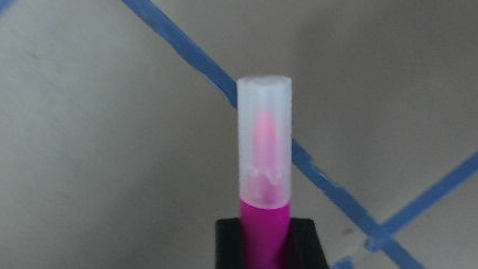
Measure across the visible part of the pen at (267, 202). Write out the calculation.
Physical span: about 1.4 cm
Endpoints: (241, 202), (289, 202)
Apparent span = 289 - 241 = 48 px
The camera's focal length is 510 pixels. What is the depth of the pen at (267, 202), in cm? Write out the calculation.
Distance from the camera = focal length * physical span / apparent span = 510 * 1.4 / 48 = 14.9 cm
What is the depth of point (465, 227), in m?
0.28
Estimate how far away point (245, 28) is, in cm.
24.9
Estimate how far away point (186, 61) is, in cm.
25.4
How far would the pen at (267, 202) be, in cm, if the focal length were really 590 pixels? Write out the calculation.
Distance from the camera = focal length * physical span / apparent span = 590 * 1.4 / 48 = 17.2 cm
